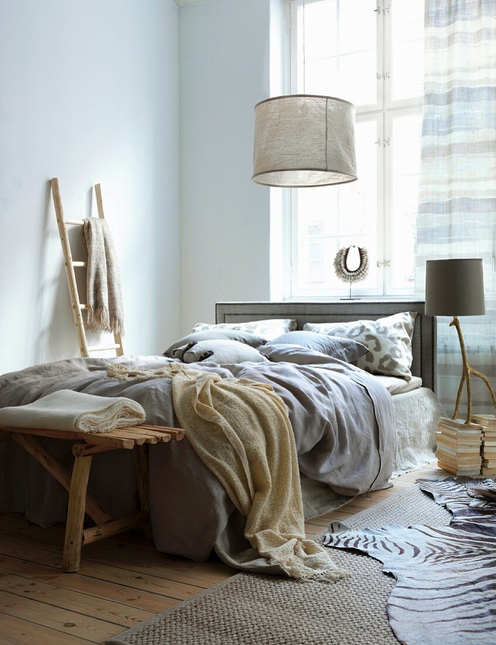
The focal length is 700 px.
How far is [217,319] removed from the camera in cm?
496

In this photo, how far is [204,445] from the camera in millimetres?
2258

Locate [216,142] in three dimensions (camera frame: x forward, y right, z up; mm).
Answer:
(5594, -252, 1442)

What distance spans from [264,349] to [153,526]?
1.54 meters

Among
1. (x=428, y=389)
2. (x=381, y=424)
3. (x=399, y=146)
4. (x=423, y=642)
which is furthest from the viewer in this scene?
(x=399, y=146)

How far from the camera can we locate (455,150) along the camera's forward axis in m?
4.38

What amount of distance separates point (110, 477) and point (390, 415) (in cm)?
135

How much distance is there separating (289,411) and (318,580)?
0.69 metres

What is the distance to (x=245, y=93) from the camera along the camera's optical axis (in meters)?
5.43

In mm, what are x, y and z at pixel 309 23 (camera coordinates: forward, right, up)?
(5359, 476, 2297)

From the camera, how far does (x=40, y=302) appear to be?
4402 millimetres

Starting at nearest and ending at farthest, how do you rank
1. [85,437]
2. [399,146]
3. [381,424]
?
[85,437] → [381,424] → [399,146]

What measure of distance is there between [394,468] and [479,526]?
90 cm

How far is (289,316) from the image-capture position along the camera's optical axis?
4598 mm

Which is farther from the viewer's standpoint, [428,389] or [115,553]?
[428,389]

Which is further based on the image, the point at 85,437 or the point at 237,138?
the point at 237,138

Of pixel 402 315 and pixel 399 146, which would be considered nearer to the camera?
pixel 402 315

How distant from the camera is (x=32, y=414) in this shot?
221 cm

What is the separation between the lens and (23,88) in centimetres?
426

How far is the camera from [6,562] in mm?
2221

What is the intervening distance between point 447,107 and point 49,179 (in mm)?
2581

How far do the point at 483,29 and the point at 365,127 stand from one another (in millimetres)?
1050

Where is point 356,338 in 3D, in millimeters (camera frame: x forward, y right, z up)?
(3971, 620, -89)
